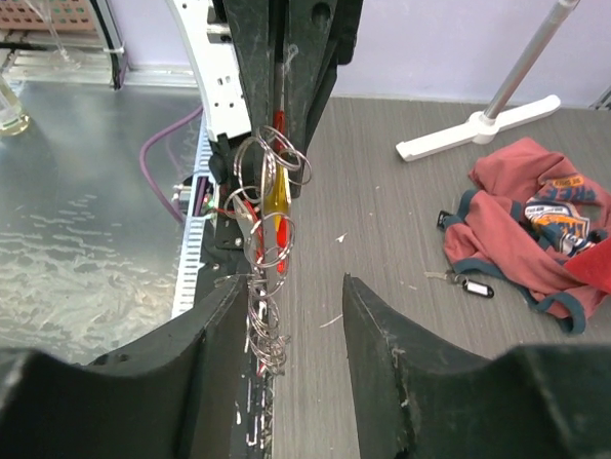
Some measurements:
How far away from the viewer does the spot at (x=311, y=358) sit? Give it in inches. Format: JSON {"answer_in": 20.6}
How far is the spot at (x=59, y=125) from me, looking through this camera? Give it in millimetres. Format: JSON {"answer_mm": 694}
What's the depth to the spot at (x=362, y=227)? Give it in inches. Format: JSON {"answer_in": 25.0}
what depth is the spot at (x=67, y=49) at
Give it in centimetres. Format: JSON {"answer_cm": 78.8}
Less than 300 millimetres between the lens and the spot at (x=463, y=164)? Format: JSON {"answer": false}
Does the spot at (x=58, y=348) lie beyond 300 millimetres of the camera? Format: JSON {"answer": true}
